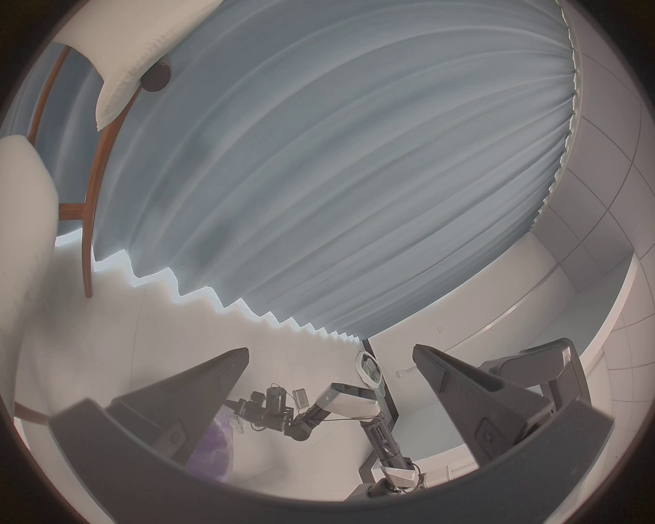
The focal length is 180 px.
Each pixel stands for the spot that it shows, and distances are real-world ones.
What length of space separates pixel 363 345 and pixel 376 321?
0.621m

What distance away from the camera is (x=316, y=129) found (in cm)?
38.2

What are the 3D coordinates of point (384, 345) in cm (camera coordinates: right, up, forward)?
(69.4, -100.8, 197.3)

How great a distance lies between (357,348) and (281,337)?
1175mm

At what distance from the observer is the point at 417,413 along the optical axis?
4.828 ft

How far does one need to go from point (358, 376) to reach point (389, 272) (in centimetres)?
119.3

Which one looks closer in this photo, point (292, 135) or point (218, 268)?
point (292, 135)

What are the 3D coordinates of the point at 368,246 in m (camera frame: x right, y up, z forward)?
(0.174, 0.070, 0.736)

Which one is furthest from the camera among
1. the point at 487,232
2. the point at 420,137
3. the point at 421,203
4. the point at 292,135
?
the point at 487,232

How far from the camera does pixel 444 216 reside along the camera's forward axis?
28.74 inches

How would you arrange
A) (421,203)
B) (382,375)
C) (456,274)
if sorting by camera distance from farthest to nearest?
(382,375), (456,274), (421,203)

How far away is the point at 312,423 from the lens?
0.339 meters

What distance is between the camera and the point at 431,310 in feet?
6.084

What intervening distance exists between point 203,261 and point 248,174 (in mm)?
321

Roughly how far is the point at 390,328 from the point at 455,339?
787mm

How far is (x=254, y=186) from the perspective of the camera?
0.443 meters

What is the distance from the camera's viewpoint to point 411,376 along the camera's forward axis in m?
1.687

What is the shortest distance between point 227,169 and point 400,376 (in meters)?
2.347

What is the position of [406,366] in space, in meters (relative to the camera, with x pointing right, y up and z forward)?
(0.910, -1.198, 1.764)

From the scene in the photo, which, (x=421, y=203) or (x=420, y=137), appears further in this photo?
(x=421, y=203)

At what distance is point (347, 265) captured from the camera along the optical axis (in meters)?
0.783

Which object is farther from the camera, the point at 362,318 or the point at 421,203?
the point at 362,318

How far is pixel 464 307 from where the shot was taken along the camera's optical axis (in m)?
1.672
